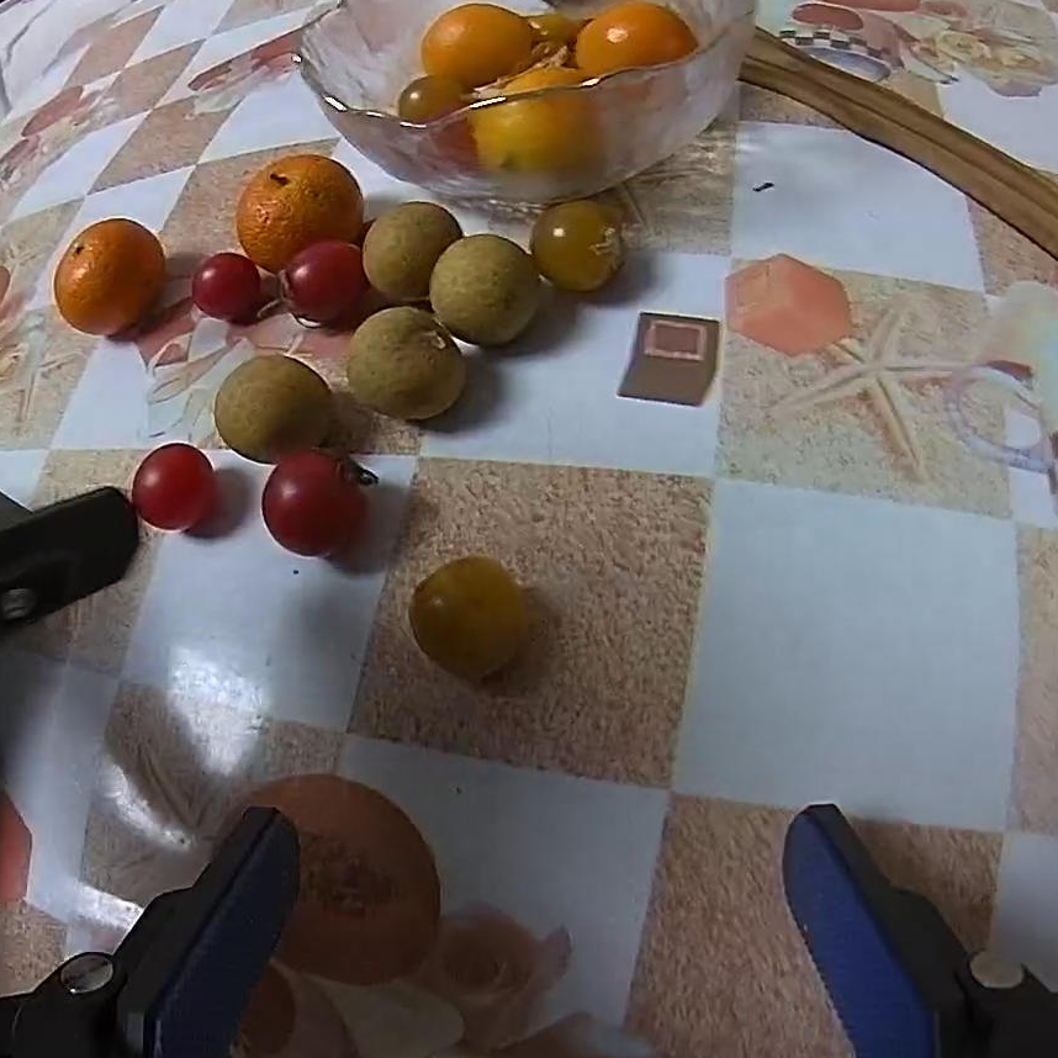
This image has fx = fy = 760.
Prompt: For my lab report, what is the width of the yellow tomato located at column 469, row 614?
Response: Probably around 2.1 centimetres.

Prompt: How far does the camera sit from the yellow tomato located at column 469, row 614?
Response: Roughly 13.6 centimetres from the viewpoint.

